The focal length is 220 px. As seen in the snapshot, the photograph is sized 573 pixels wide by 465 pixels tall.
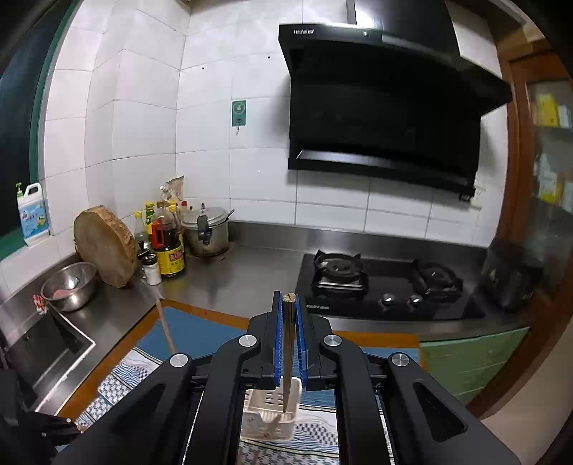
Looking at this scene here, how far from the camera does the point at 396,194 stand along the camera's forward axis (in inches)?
35.44

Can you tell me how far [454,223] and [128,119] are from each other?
1.575 meters

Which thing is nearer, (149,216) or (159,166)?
(149,216)

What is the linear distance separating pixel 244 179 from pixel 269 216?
0.216 metres

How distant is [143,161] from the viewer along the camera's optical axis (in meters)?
0.788

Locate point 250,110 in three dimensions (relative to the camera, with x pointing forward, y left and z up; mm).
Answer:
(873, 162, 608)

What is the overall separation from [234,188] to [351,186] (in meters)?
0.547

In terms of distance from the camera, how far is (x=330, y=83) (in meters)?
0.701

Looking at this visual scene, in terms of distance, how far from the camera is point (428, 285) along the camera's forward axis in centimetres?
72.7

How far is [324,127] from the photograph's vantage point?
0.785 metres

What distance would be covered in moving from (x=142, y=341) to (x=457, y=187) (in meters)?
1.303

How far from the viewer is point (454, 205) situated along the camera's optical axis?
0.847 meters

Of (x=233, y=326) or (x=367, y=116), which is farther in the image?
(x=367, y=116)

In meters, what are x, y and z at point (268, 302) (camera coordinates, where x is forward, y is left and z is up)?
(0.686, 0.053, -0.189)

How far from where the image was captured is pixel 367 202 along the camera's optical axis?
942 mm

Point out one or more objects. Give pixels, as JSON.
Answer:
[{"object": "holder", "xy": [268, 411]}]

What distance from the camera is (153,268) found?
703 mm

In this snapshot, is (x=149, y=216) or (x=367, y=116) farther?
(x=149, y=216)
